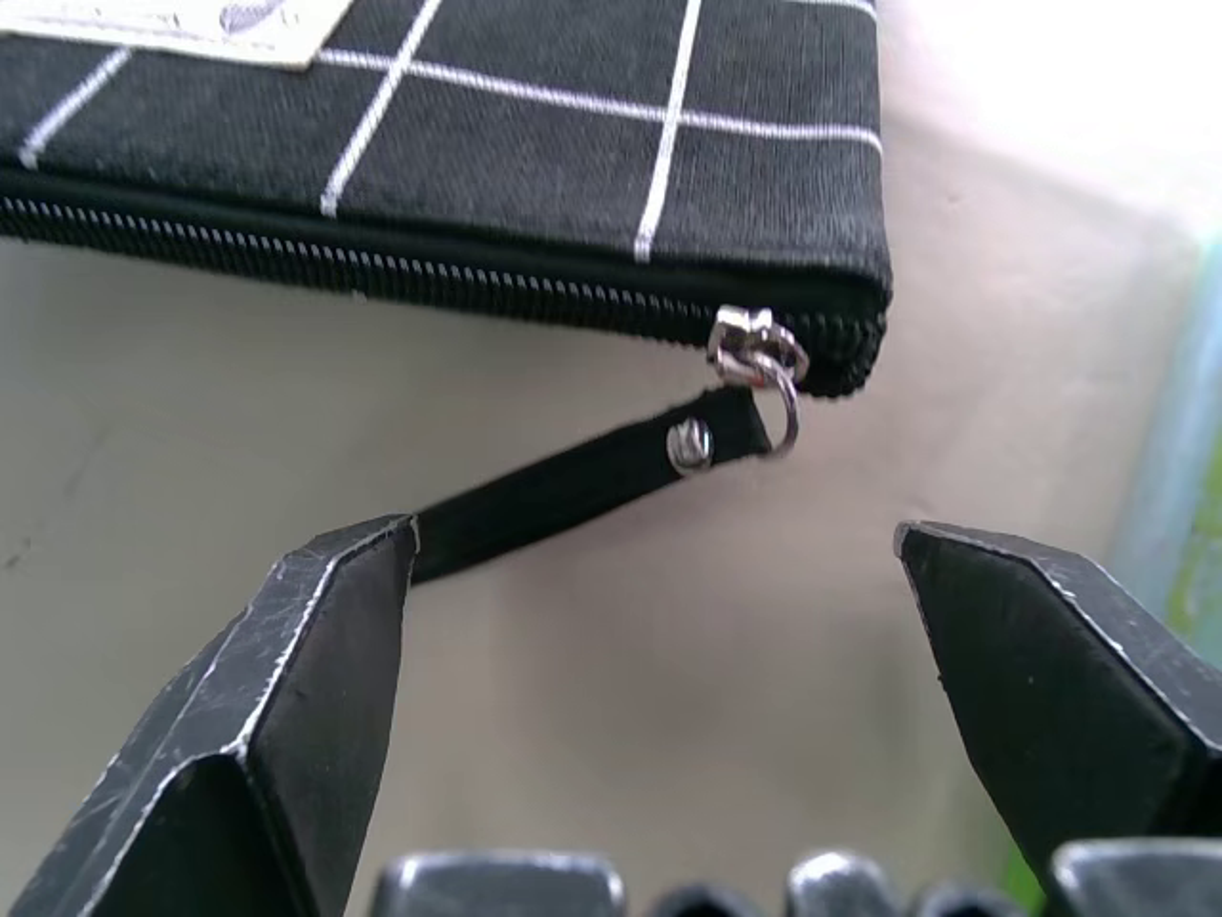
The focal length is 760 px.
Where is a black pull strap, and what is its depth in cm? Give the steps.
Position in the image: (554, 495)
Edge pixels: (568, 451), (594, 517)
Size in the image = √((594 - 568)² + (517 - 451)²) = 71 px
Actual size ≈ 1.1 cm
Depth = focal length · actual size / size in the image = 760 · 1.1 / 71 = 11.8 cm
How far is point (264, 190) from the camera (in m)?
0.109
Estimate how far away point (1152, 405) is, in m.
0.129
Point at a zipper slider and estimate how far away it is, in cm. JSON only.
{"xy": [757, 352], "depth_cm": 9.8}
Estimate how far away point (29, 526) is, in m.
0.128
